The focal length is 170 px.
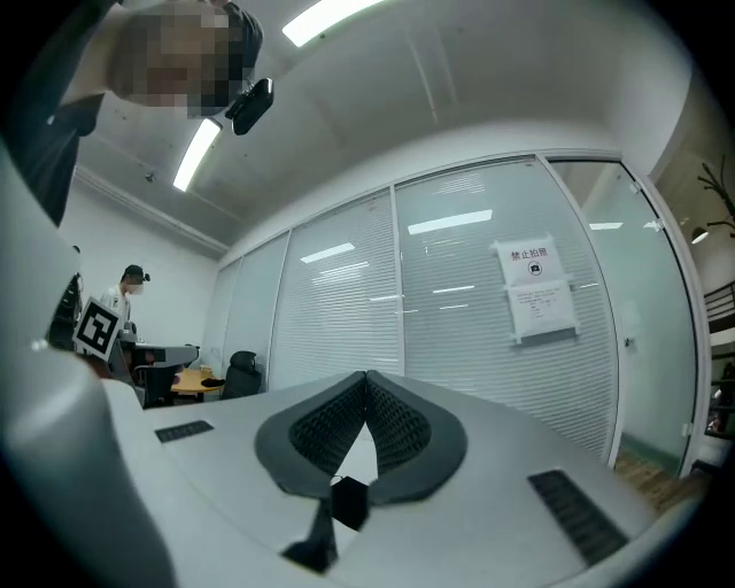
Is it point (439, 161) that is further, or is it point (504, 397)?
point (439, 161)

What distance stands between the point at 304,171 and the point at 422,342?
226.8 centimetres

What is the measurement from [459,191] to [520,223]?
1.261ft

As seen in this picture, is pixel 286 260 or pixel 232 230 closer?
pixel 286 260

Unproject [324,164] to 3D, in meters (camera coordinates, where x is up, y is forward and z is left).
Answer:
(1.384, 1.643, 0.516)

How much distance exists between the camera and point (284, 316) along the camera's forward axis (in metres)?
1.22

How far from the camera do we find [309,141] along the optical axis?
5.308ft

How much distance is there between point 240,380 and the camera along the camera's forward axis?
108.8 cm

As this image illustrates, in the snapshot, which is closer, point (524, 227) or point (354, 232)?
point (524, 227)

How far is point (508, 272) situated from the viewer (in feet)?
2.16

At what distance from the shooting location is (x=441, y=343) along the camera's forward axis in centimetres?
71.6

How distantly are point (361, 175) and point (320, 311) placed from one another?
1.15m

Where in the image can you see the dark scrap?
[349, 503]

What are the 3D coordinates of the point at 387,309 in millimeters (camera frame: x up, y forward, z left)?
(-99, 872, -83)

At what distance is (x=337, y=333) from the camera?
0.97 m

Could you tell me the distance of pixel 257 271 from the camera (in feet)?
5.29

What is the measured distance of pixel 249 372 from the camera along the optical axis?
3.602 feet

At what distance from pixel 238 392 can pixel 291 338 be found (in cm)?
67.1
